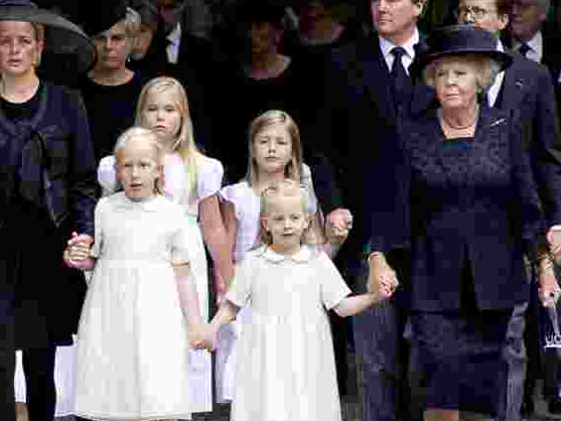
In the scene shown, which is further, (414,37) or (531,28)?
(531,28)

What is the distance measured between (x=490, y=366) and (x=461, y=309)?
0.23 metres

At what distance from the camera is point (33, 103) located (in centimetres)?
1917

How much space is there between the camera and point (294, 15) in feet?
111

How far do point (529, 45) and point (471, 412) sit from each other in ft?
22.3

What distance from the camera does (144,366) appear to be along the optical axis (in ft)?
61.1

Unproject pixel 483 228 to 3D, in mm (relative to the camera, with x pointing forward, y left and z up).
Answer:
(17908, -726, -66)

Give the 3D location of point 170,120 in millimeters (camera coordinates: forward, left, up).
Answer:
(20329, 449, 366)

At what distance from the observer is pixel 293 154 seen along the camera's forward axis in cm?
2072

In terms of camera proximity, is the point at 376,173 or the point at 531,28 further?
the point at 531,28

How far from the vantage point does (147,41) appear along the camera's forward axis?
76.2 feet

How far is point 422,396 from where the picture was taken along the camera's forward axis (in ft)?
63.1

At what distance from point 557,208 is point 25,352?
2.25 meters

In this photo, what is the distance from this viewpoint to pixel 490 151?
18.0 meters

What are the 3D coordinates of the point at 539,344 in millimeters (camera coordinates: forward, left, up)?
(24157, -1253, -646)

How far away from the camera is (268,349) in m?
18.6

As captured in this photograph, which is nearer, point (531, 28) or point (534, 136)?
point (534, 136)

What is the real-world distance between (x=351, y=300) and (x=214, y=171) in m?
2.19

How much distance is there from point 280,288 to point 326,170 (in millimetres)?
3107

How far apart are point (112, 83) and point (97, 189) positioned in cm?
264

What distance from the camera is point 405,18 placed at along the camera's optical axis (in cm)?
2035
